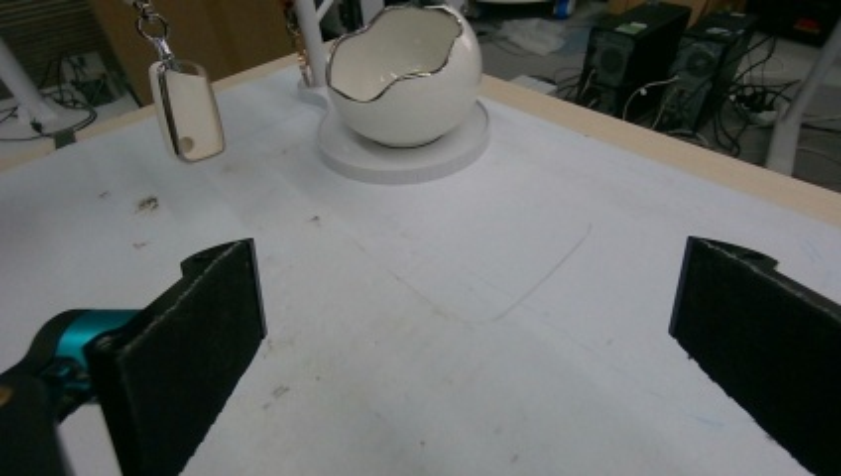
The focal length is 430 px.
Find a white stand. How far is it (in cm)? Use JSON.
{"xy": [786, 127], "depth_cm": 142.7}
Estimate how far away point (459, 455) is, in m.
0.206
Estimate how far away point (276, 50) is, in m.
1.896
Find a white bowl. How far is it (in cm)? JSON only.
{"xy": [401, 108], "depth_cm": 32.9}
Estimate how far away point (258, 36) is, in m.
1.796
